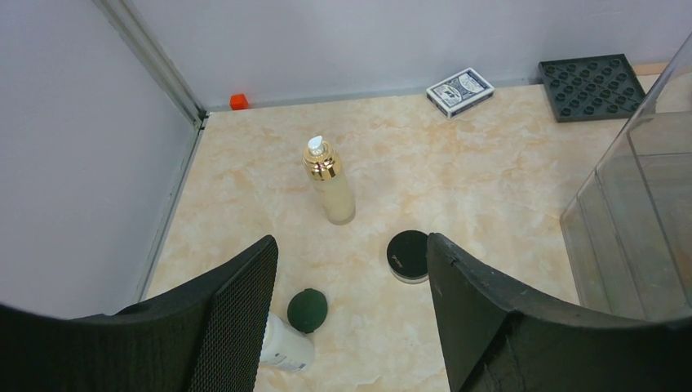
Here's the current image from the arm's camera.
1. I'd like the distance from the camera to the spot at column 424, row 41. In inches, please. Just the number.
22.3
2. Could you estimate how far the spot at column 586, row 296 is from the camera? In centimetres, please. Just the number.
38.8
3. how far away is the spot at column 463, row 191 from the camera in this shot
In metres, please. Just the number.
0.497
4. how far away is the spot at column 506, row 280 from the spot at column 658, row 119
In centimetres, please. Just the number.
27.7
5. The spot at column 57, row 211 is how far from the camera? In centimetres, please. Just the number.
43.7
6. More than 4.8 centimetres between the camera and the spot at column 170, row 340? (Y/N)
Y
